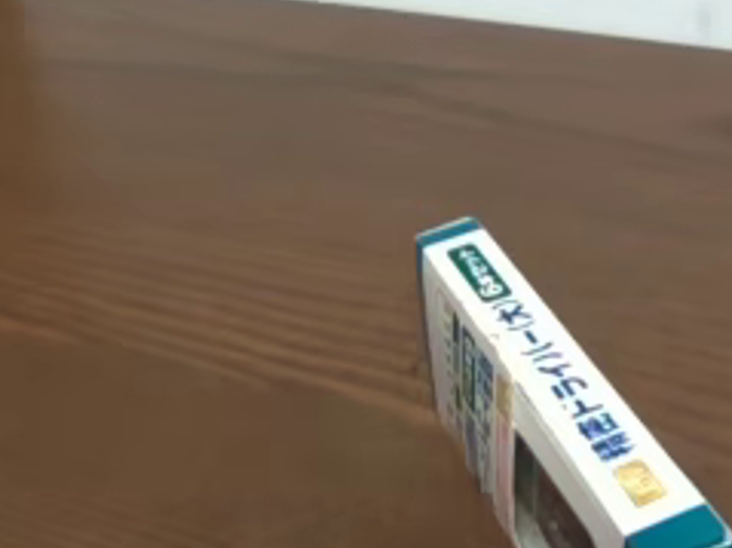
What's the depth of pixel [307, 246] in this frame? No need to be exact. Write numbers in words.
forty-four centimetres

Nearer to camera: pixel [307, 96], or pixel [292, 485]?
pixel [292, 485]

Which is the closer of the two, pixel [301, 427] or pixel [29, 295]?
pixel [301, 427]

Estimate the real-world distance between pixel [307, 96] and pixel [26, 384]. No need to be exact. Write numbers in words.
twenty-five centimetres

